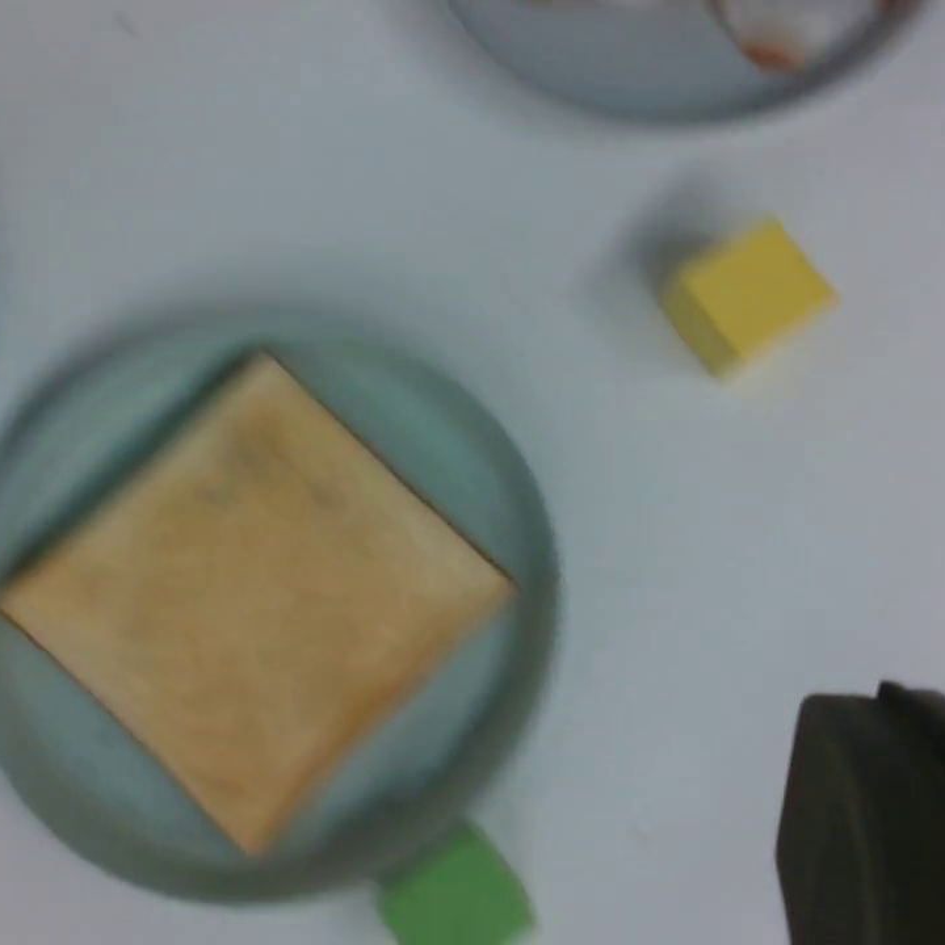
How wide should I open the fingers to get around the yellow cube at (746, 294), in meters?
0.044 meters
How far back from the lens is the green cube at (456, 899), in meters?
0.338 meters
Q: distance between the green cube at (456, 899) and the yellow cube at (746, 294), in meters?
0.197 meters
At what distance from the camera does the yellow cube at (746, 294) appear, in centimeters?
35.6 centimeters
